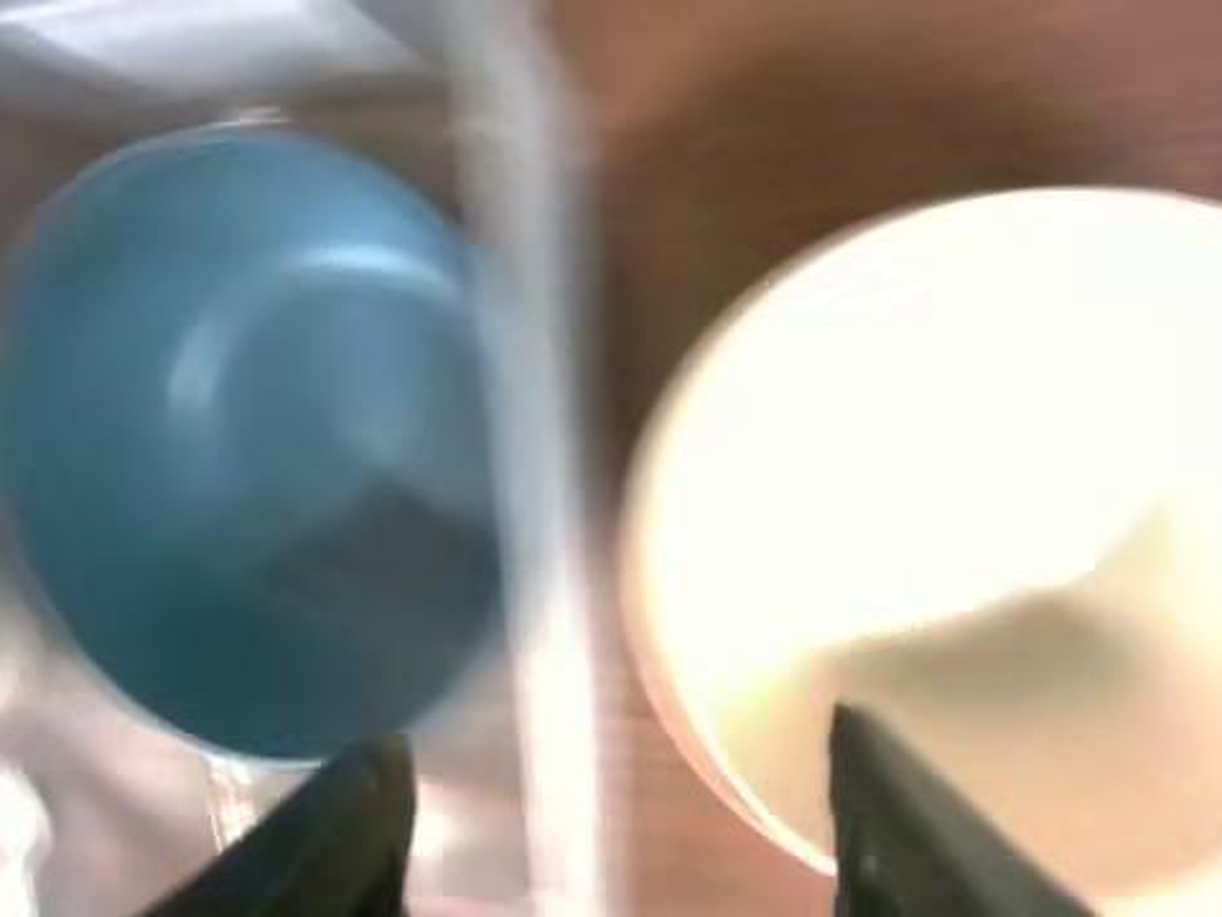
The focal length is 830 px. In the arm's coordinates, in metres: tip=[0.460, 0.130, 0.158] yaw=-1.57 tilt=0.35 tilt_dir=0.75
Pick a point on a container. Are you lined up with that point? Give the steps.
Container: pixel (64, 806)
Going straight down, the gripper lands at: (709, 521)
Gap right in the image: about -0.282 m
Gap up in the image: about -0.162 m
Image right, in the arm's axes = (cos(yaw), sin(yaw)) = (cos(-1.57), sin(-1.57)) = (0.001, -1.000)
Image up, in the arm's axes = (-sin(yaw), cos(yaw)) = (1.000, 0.001)
Move = gap right * image right + gap up * image up = -0.282 * (0.001, -1.000) + (-0.162) * (1.000, 0.001) = (-0.162, 0.282) m
Target = tip + move = (0.460, 0.130) + (-0.162, 0.282) = (0.298, 0.412) m
Distance to move = sqrt((-0.162)^2 + 0.282^2) = 0.325 m
Lined up (within 0.02 m)? 0.325 >= 0.02, so no
